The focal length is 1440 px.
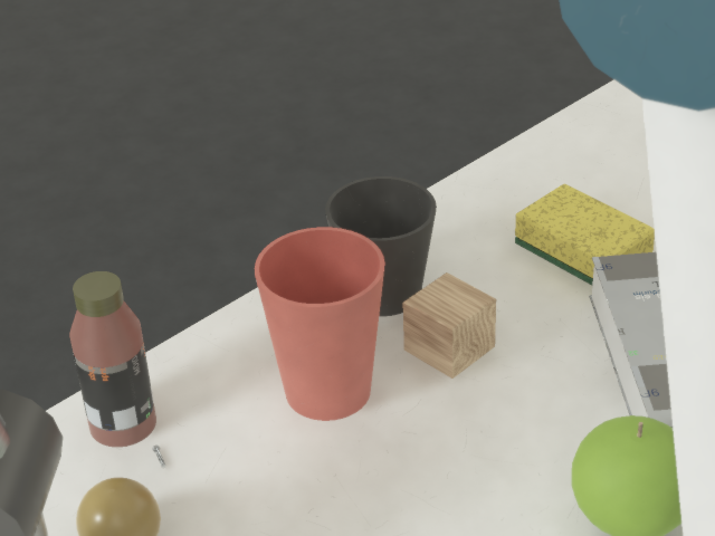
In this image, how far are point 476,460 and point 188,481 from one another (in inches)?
7.31

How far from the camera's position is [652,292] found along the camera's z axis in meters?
1.000

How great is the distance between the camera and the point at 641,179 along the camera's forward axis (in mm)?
1171

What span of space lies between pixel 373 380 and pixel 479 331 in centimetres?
8.0

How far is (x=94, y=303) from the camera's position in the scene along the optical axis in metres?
0.884

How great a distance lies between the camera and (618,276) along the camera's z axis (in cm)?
101.5

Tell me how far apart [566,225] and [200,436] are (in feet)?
1.055

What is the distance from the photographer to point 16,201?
2513 millimetres

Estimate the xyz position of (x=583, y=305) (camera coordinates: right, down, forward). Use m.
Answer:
(0.164, 0.027, 1.048)

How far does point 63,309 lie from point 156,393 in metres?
1.321

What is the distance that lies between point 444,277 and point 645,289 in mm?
139

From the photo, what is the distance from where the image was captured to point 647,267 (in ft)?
3.353

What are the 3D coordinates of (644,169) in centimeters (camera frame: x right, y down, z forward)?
(23.4, -8.1, 118.3)

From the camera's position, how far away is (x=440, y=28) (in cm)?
294.7

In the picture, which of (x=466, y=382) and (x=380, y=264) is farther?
(x=466, y=382)

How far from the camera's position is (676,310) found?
20.76 inches

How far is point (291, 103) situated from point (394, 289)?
1749 millimetres

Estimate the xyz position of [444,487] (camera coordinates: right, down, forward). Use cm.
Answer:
(5.5, 13.9, 91.1)

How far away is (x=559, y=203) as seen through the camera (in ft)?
3.606
